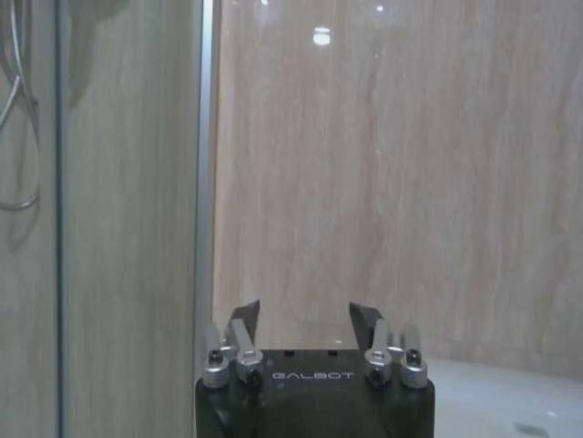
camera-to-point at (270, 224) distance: 70 cm
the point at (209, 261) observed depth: 70 cm
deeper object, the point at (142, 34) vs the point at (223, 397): The point at (142, 34)
